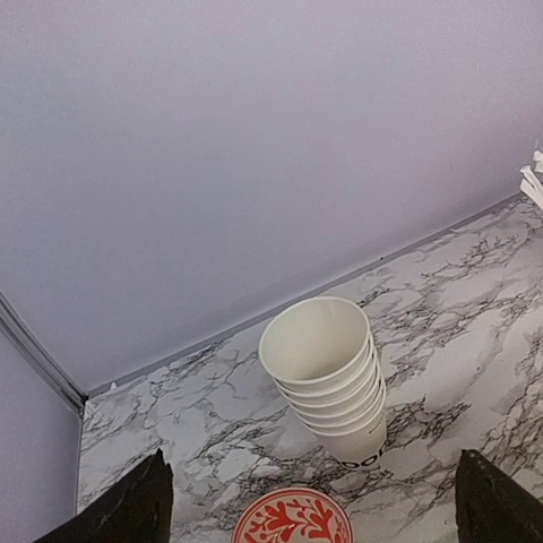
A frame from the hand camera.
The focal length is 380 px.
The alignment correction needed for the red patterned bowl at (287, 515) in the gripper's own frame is 0.023 m left and 0.269 m down.
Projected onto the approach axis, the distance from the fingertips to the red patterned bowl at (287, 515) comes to 0.144 m.
